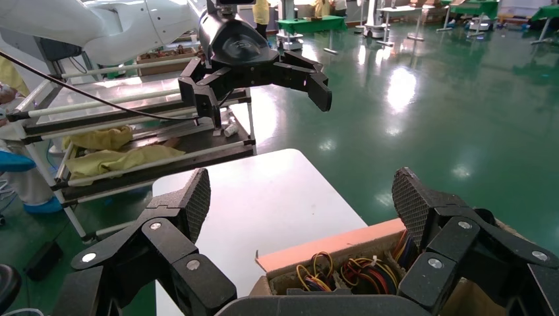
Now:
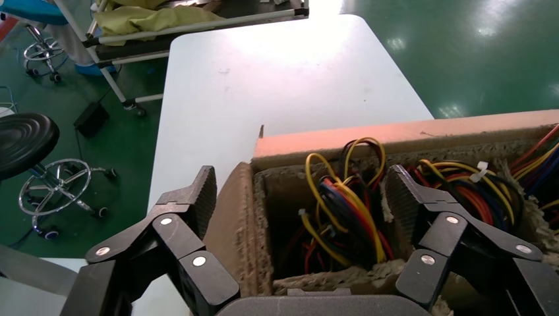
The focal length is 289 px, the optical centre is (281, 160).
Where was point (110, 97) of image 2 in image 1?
[66, 234]
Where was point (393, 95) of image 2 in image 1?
[332, 207]
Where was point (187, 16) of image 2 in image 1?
[152, 154]
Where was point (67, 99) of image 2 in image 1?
[13, 242]
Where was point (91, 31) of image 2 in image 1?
[59, 176]
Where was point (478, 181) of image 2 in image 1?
[374, 265]
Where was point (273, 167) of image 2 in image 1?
[278, 275]
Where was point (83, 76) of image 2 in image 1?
[30, 215]
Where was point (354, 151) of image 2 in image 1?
[316, 259]
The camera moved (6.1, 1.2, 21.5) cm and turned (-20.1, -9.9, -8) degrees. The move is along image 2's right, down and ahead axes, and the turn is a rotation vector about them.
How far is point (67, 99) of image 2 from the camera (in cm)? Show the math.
Match in image 1: (13, 242)
Lens distortion: small
Corrected for the turn = (13, 242) rotated by (20.1, 9.9, 8) degrees = (96, 105)
Parallax in x = 96 − 67 = 29 px
Pixels from centre = 96 − 281 = -185 px
Depth = (focal length × move right − pixels from centre × move ahead) / parallax = (289 × 6.1 − (-185) × 21.5) / 29 = (1762.9 − (-3977.5)) / 29 = 5740.4 / 29 = 197.9 cm
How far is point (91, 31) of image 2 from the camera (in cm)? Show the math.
Match in image 1: (59, 176)
Lens distortion: small
Corrected for the turn = (59, 176) rotated by (20.1, 9.9, 8) degrees = (127, 49)
Parallax in x = 127 − 91 = 36 px
Pixels from centre = 127 − 281 = -154 px
Depth = (focal length × move right − pixels from centre × move ahead) / parallax = (289 × 6.1 − (-154) × 21.5) / 36 = (1762.9 − (-3311)) / 36 = 5073.9 / 36 = 140.9 cm
